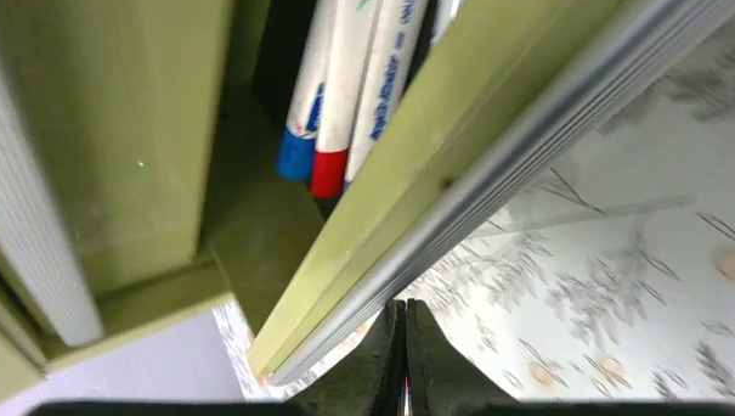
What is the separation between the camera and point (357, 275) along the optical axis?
4.63 inches

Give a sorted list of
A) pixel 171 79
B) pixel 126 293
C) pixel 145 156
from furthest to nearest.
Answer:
pixel 126 293 > pixel 145 156 > pixel 171 79

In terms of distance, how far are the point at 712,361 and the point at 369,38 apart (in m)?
0.128

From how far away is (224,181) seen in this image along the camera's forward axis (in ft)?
0.796

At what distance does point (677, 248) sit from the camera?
0.129 m

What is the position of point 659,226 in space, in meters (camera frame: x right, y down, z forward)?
(0.077, 0.005, 0.132)

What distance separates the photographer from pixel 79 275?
154 mm

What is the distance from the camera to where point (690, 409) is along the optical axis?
0.101ft

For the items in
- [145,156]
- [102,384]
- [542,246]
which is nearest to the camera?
[145,156]

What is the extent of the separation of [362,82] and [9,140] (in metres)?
0.094

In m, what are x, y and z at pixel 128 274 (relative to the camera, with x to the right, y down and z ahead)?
(-0.092, 0.026, 0.209)

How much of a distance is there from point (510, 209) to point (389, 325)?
78 millimetres

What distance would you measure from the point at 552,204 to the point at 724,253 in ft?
0.169

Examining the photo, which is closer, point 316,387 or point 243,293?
point 316,387

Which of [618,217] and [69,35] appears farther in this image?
[618,217]

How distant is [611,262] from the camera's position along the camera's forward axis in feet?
0.484

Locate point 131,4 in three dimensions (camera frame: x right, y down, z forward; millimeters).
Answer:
(-43, -37, 103)

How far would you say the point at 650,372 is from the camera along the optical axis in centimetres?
14.6

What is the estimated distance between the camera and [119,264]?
198 mm

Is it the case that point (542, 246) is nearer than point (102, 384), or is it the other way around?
point (542, 246)

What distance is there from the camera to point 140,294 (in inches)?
8.67

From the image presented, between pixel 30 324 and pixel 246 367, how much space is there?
481mm

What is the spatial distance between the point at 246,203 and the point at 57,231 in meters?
0.117
